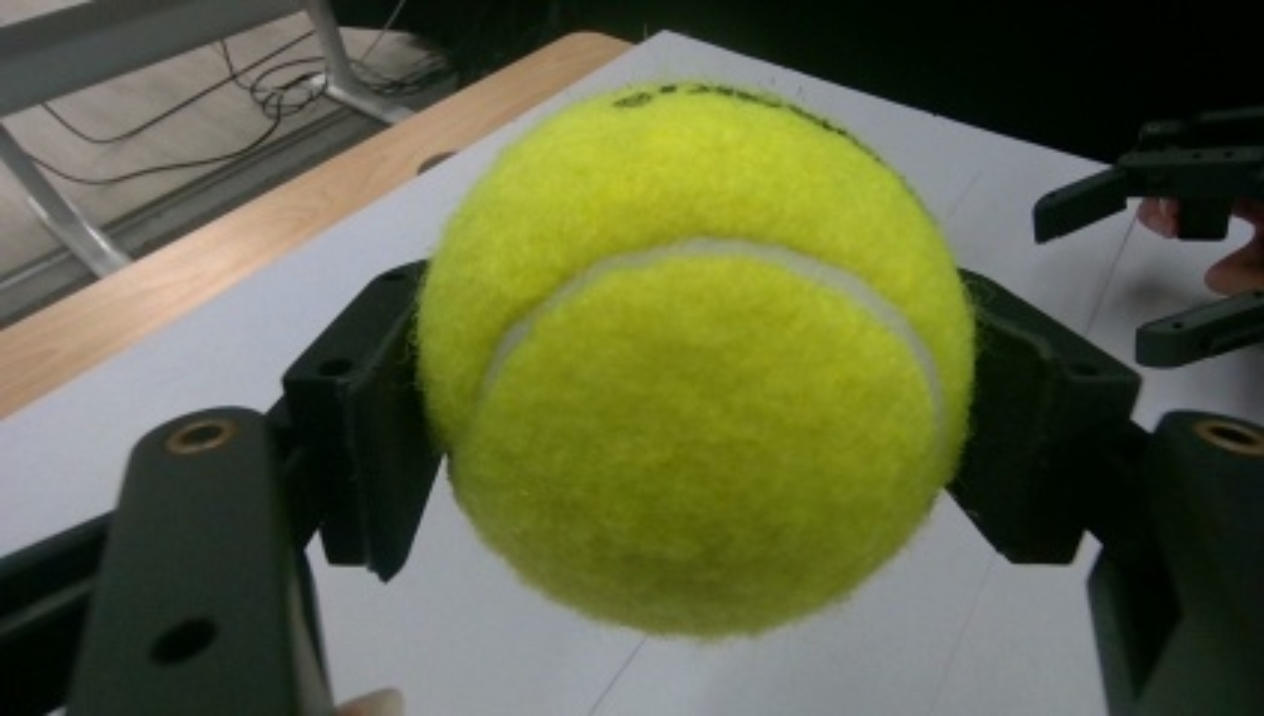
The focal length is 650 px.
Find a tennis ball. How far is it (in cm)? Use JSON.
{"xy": [696, 320], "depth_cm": 6.4}
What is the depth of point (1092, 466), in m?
0.08
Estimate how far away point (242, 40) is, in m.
2.24
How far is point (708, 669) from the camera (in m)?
0.23
